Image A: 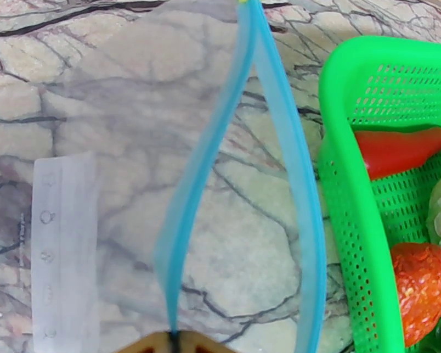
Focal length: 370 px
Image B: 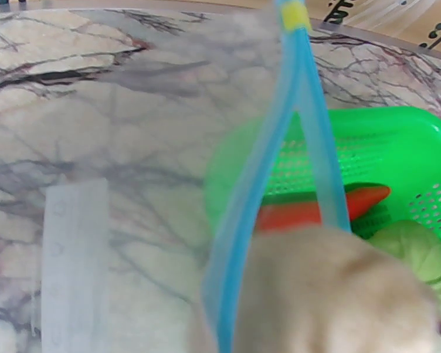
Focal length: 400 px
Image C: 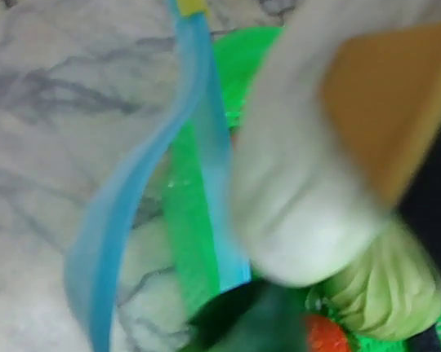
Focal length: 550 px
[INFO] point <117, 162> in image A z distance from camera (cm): 26.4
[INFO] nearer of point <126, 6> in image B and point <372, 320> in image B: point <372, 320> in image B
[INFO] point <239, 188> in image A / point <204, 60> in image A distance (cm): 11.8
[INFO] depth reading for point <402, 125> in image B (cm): 31.1
